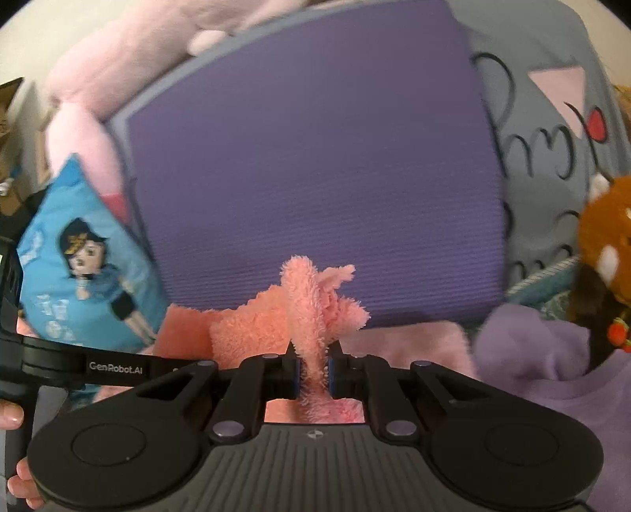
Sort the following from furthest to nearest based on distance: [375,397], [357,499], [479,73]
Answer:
[479,73] > [375,397] > [357,499]

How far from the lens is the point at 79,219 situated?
1.200 feet

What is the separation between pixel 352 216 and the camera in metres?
0.33

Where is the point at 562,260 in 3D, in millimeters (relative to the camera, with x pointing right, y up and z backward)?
(342, 20, -302)

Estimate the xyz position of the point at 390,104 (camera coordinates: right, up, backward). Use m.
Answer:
(0.078, 0.182, -0.269)

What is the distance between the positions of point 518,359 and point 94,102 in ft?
2.51

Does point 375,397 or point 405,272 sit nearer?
point 375,397

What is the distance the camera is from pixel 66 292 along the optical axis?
36.9 cm

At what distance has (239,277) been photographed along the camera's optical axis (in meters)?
0.40

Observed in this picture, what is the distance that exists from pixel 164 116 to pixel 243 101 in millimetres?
140

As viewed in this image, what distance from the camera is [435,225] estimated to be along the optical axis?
11.97 inches

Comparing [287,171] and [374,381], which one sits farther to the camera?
[287,171]

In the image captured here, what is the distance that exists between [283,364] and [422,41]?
13.35 inches

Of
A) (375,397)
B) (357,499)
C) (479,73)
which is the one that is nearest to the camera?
(357,499)

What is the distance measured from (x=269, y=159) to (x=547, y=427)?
34.7cm

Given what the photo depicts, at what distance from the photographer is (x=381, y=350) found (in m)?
0.27

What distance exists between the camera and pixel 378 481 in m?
0.04

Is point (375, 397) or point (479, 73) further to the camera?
point (479, 73)

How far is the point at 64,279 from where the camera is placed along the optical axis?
36.6 cm

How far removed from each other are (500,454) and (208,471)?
0.187ft

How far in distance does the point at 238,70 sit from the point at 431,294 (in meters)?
0.37

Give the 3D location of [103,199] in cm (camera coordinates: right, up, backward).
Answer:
(-37.9, 13.4, -40.5)

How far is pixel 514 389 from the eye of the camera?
20.7cm
